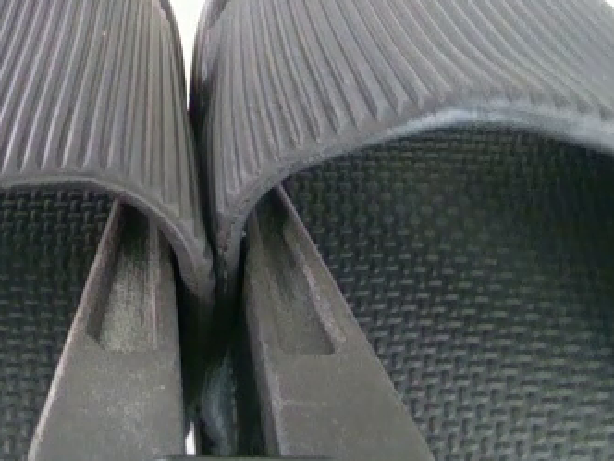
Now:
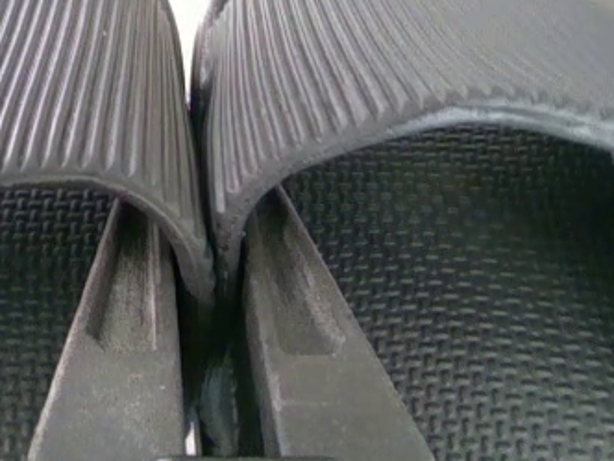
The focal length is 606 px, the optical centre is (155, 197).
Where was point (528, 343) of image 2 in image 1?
moved
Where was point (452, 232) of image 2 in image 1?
moved
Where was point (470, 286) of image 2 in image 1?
moved
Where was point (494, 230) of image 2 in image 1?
moved
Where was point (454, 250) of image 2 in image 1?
moved
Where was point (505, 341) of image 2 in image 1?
moved
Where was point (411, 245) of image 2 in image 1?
moved
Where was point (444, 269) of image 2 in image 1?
moved
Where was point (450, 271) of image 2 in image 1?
moved
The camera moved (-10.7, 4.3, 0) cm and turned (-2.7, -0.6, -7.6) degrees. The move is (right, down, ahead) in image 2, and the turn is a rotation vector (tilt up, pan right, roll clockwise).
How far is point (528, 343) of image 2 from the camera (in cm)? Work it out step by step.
Match in image 1: it moved, so can't triangulate
Depth ≈ 10.0 cm
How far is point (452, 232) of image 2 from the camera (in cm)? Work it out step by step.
Match in image 1: it moved, so can't triangulate
Depth ≈ 10.9 cm
